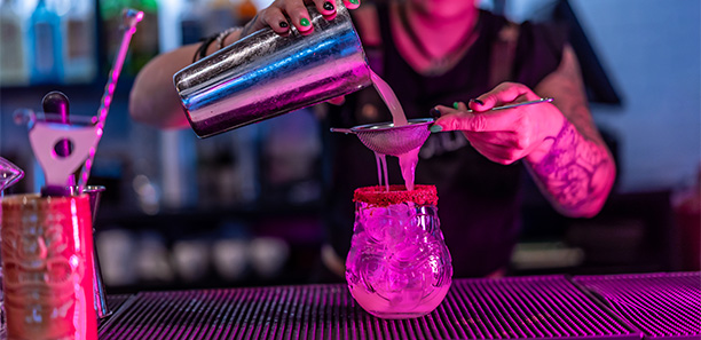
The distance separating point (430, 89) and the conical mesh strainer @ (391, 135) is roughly 0.4 m.
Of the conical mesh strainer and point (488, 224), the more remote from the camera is point (488, 224).
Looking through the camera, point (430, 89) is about 1.3 m away.
